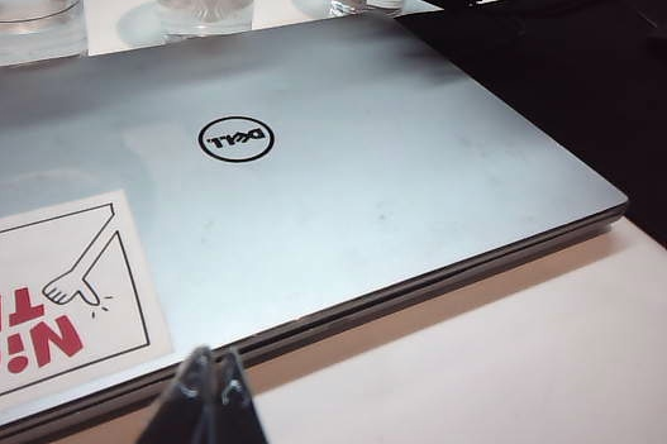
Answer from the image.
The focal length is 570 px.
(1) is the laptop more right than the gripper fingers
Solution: yes
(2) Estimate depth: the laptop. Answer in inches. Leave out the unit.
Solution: 11.1
